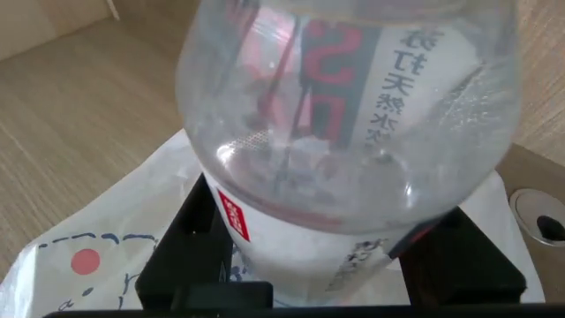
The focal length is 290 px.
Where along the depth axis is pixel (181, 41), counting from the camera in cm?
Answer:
about 34.6 cm
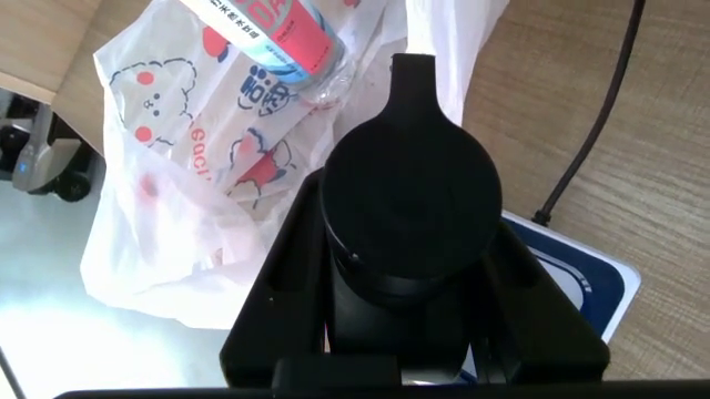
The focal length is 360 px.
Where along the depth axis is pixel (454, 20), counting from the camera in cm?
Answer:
about 20.6 cm
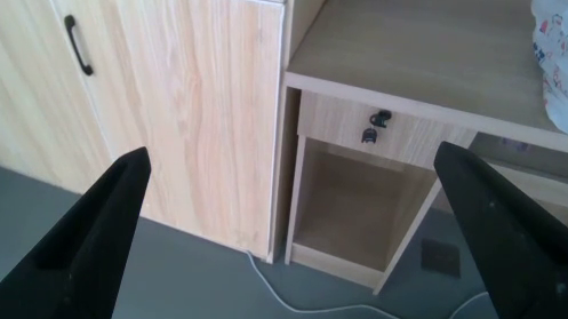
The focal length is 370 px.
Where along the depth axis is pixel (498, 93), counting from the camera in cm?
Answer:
about 58.5 cm
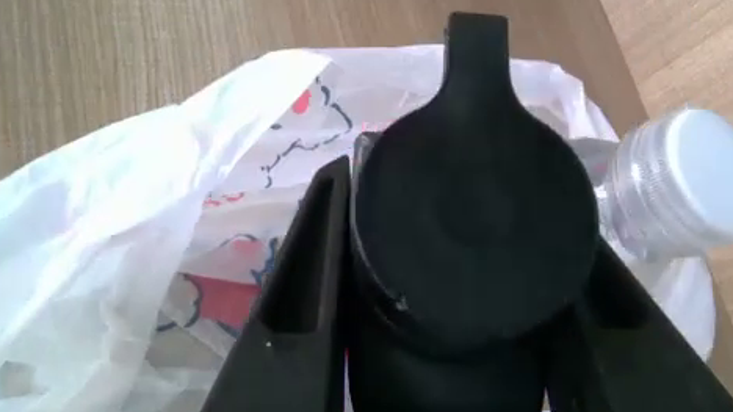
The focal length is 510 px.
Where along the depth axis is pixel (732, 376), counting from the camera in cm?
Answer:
about 30.3 cm
